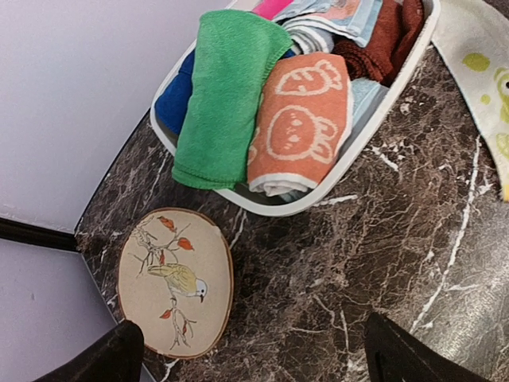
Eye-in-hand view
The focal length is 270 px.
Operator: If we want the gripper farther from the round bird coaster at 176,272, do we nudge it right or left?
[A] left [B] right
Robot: B
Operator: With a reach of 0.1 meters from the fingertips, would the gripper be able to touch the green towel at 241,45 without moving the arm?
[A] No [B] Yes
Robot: A
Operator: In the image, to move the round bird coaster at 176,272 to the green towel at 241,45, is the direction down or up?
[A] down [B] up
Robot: B
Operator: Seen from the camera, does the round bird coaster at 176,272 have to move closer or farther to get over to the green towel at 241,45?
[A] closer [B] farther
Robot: A
